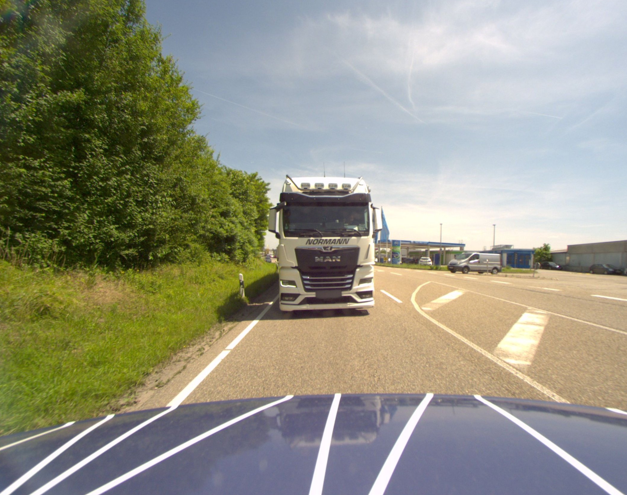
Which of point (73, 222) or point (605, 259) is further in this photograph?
point (605, 259)

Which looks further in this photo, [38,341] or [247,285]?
[247,285]

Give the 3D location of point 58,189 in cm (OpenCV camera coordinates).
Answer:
(-597, -136, 714)

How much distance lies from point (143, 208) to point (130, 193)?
56 cm

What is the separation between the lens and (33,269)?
22.5ft

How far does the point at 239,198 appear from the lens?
2368 cm

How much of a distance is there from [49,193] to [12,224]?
3.15ft

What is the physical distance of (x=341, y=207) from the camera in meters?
6.62

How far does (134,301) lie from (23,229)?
286 cm

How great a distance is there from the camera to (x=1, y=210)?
6.45 metres

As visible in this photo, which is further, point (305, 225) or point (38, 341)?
point (305, 225)

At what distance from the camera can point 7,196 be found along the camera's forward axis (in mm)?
6327

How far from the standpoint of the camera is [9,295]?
569cm

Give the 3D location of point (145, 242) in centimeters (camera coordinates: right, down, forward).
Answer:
(-553, -16, 967)

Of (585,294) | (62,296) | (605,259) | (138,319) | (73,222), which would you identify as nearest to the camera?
(62,296)

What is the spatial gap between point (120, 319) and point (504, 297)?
11.3m

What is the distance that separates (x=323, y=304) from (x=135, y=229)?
6.71m

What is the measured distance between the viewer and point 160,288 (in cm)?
935

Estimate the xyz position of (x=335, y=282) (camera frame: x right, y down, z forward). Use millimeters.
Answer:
(666, 1001, 7697)

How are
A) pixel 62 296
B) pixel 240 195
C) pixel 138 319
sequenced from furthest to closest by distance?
pixel 240 195 > pixel 138 319 > pixel 62 296

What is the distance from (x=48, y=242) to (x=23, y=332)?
3611 millimetres

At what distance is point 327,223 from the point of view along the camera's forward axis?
25.1ft

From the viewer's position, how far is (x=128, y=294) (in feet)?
26.6
